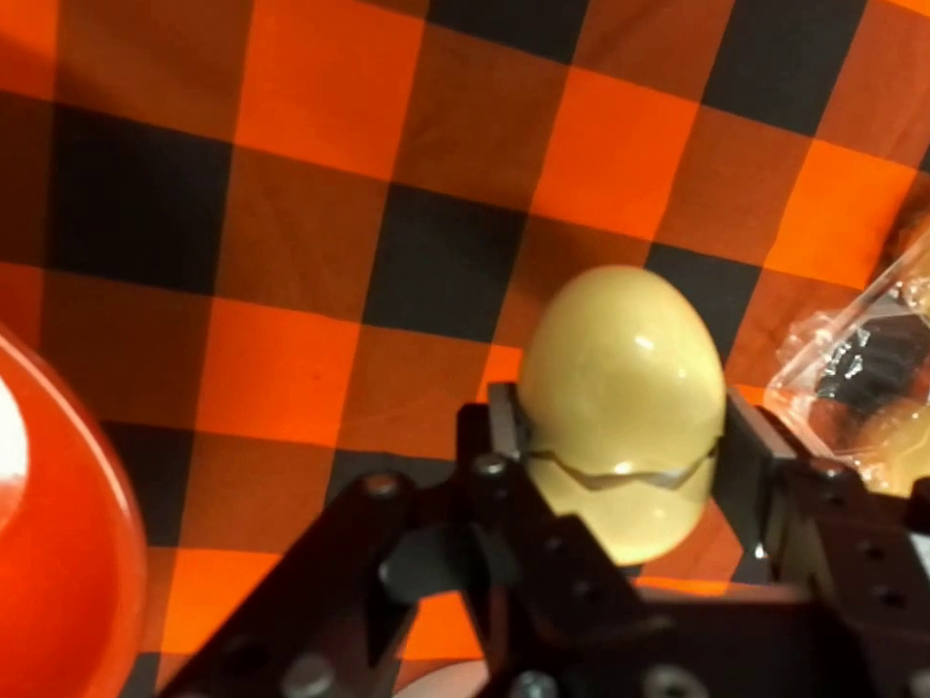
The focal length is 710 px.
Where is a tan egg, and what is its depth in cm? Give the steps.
Position in the image: (622, 363)
Edges: (604, 267), (645, 562)
Size in pixels = √((645 - 604)² + (562 - 267)²) = 298 px
True size ≈ 6.6 cm
Distance from the camera = focal length · true size / size in pixels = 710 · 6.6 / 298 = 15.7 cm
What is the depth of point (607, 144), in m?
0.20
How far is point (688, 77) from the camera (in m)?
0.20
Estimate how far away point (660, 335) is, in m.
0.15
